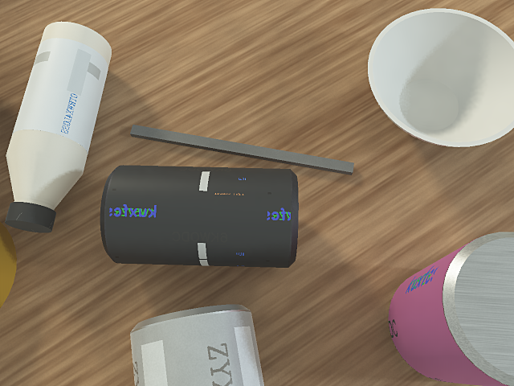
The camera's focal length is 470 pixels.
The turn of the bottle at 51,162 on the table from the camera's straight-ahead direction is 6 deg.
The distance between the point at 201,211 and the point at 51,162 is 116mm.
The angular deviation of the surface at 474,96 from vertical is 41 deg.
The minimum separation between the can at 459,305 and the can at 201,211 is 71mm.
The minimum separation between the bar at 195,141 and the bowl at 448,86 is 42mm.
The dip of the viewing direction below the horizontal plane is 70 deg.
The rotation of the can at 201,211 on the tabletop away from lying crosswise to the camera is 2 deg.
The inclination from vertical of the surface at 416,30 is 33 deg.
